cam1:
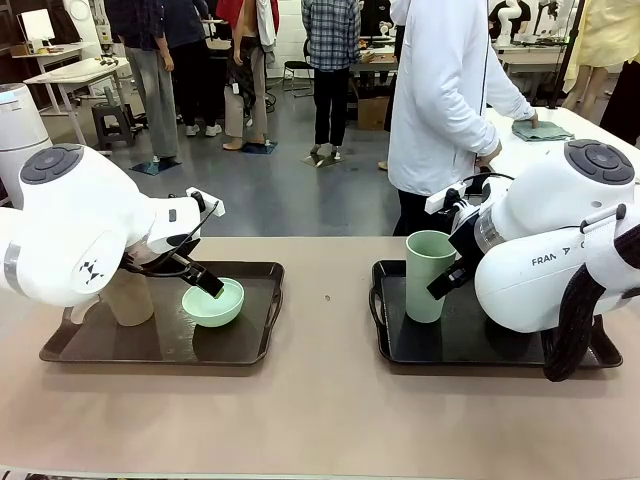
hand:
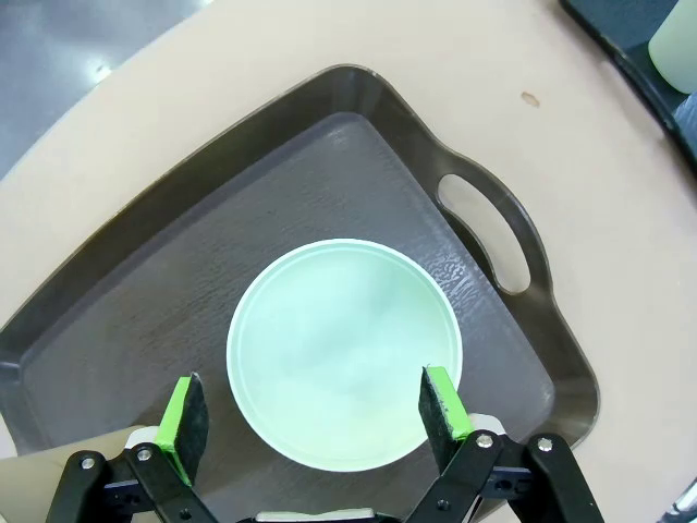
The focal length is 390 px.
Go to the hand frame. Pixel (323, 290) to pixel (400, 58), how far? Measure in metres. 0.183 metres
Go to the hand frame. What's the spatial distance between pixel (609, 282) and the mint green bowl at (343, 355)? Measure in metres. 0.192 metres
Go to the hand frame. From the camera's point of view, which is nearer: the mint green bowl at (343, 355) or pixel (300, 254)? Pixel (300, 254)
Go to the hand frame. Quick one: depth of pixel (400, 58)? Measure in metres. 0.263 metres
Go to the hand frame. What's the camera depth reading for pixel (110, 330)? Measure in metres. 0.246 metres
